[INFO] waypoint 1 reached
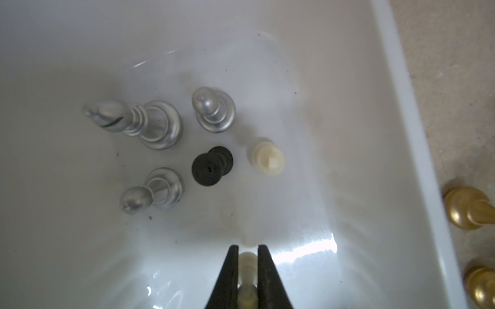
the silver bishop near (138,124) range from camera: 0.09 m
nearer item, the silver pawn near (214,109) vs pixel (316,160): the silver pawn near (214,109)
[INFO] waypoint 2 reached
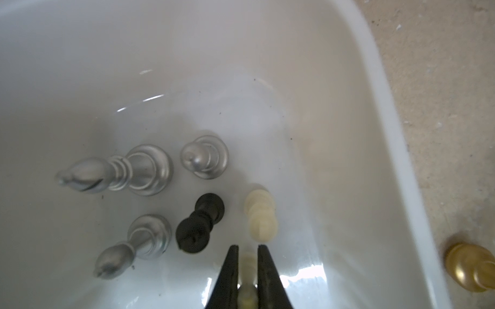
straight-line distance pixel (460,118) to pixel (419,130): 0.03 m
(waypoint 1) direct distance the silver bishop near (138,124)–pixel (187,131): 0.04 m
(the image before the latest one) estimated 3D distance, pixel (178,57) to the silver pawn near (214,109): 0.06 m
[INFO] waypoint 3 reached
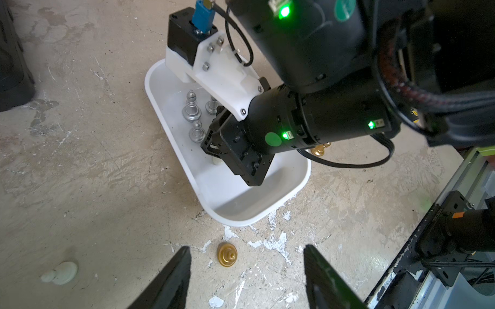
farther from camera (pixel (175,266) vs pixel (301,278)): pixel (301,278)
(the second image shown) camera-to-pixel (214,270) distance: 0.12 m
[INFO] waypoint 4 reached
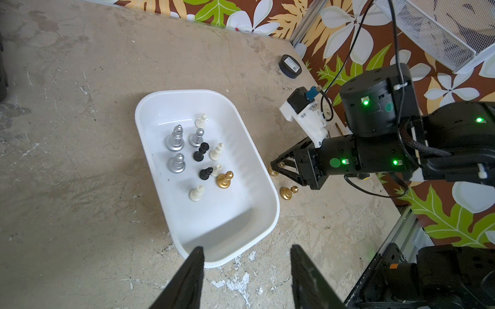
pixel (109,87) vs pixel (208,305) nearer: pixel (208,305)
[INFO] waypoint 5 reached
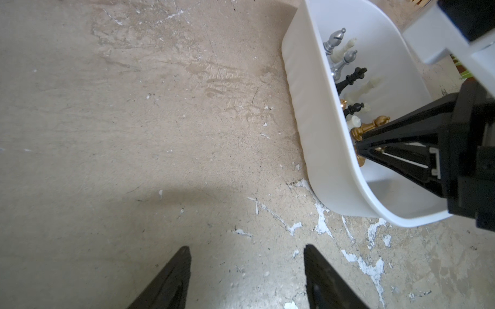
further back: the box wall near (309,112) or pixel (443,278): pixel (443,278)
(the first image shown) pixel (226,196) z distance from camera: 0.12 m
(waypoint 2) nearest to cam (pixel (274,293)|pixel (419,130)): pixel (274,293)
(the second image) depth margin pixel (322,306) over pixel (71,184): 0.05 m
